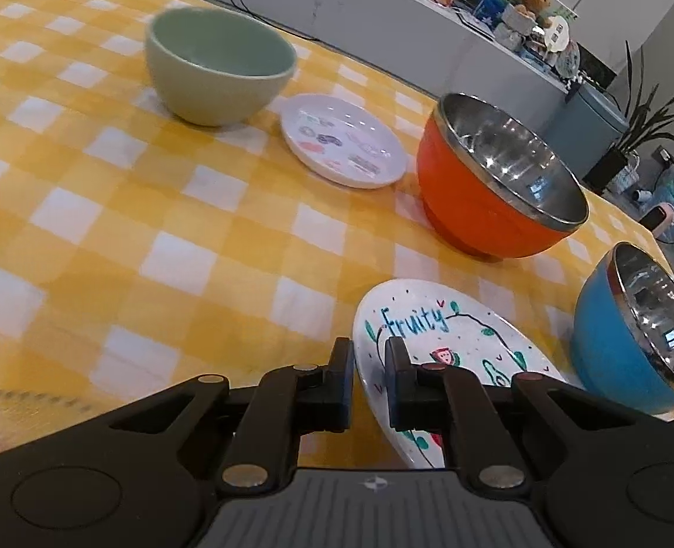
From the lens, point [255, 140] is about 26.1 centimetres away.
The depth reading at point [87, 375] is 14.0 centimetres.
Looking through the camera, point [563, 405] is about 8.3 centimetres away.
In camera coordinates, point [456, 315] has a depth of 19.7 centimetres.
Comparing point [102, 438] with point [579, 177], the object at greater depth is point [579, 177].
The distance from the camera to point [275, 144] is 26.7 centimetres.
